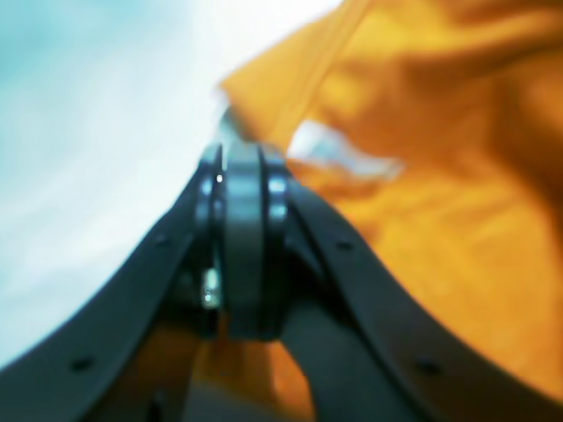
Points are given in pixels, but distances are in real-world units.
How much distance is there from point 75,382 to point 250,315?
45 millimetres

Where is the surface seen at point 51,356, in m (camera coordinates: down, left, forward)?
(0.019, 0.030, 0.059)

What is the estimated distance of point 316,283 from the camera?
85 mm

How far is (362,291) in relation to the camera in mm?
77

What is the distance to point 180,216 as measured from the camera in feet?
0.306

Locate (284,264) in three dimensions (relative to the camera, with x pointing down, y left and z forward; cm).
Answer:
(1.1, 0.0, 9.4)

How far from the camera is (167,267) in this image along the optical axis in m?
0.079

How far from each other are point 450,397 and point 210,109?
0.535 ft

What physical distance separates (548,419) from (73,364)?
5.6 cm

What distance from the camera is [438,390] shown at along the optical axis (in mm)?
59

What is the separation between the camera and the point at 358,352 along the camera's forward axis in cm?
6.9

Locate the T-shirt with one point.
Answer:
(510, 185)

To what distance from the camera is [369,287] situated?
0.256 ft

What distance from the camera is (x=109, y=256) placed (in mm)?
186
